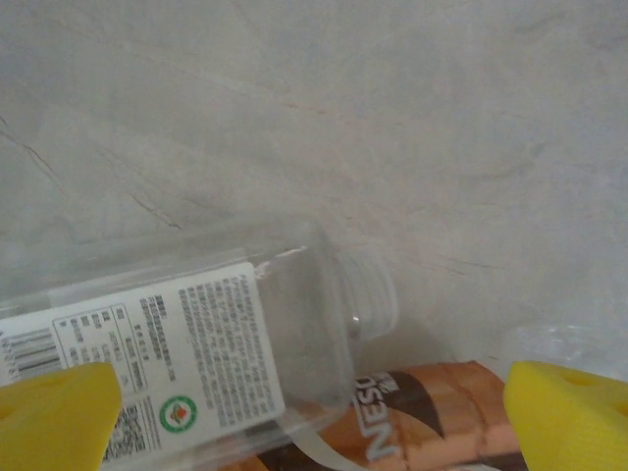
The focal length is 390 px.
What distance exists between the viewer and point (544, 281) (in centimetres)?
23.6

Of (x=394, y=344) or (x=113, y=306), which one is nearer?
(x=113, y=306)

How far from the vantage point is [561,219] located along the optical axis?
237 millimetres

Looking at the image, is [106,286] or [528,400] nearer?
[528,400]

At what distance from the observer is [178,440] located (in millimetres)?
134

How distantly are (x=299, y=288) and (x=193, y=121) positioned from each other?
9.5 cm

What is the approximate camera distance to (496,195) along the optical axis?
0.22 metres

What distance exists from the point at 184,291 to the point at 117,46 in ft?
0.38

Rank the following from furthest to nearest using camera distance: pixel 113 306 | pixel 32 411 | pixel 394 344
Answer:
pixel 394 344 > pixel 113 306 > pixel 32 411

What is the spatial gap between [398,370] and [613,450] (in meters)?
0.12

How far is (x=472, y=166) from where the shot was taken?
0.22 meters

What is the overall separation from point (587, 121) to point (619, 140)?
1.16 inches

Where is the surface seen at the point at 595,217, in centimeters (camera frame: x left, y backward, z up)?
(-18.3, -24.4, 1.2)

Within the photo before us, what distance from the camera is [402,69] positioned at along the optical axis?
20.2 centimetres

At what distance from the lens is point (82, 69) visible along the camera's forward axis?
0.16 m

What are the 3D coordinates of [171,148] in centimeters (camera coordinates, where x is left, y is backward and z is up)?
(6.2, -17.5, 4.0)

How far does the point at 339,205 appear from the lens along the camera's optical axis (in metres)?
0.20
